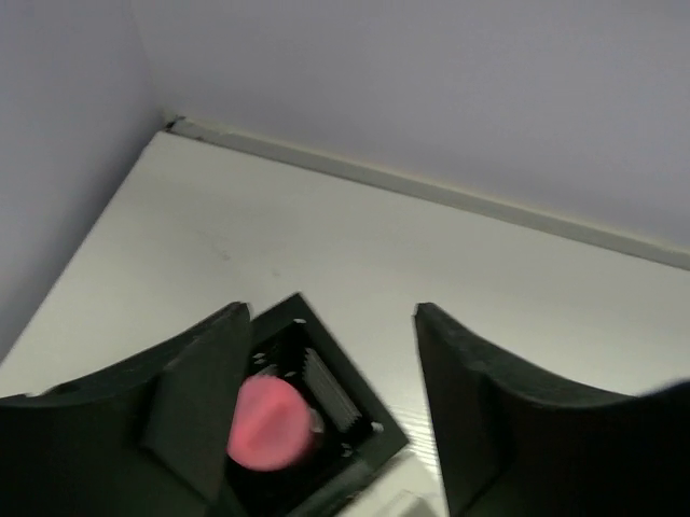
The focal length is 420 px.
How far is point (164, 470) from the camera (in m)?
0.083
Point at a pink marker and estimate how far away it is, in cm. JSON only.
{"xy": [272, 433], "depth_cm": 19.1}
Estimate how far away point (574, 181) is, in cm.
46.0
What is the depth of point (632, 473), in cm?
4.2
